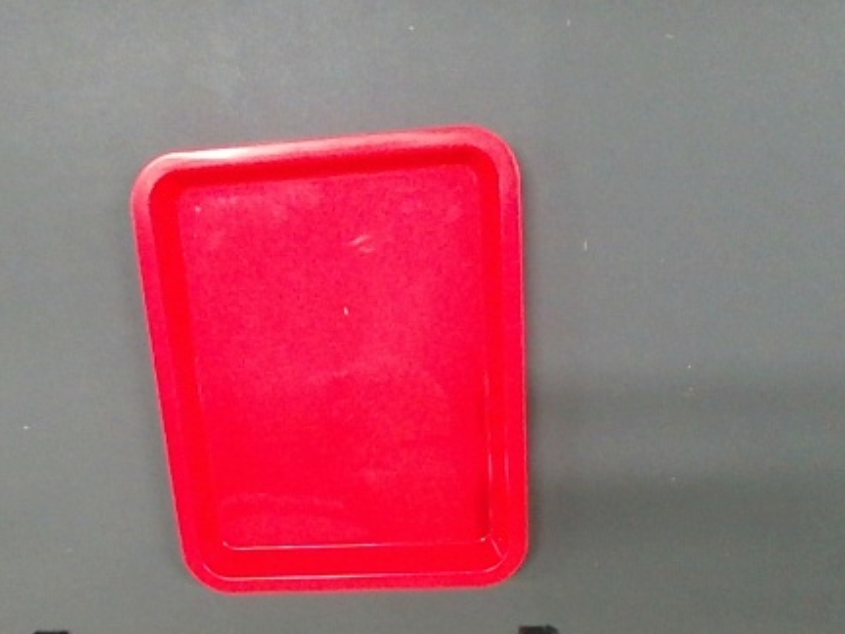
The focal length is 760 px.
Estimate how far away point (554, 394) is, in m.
0.56
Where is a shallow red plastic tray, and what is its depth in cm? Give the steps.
Pixel: (333, 280)
Endpoints: (320, 140), (358, 588)
Span in pixels = √((358 - 320)² + (588 - 140)²) = 450 px
True span ≈ 33.1 cm
Distance from the camera = focal length · true span / span in pixels = 760 · 33.1 / 450 = 55.9 cm
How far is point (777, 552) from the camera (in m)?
0.57
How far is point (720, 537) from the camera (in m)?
0.57
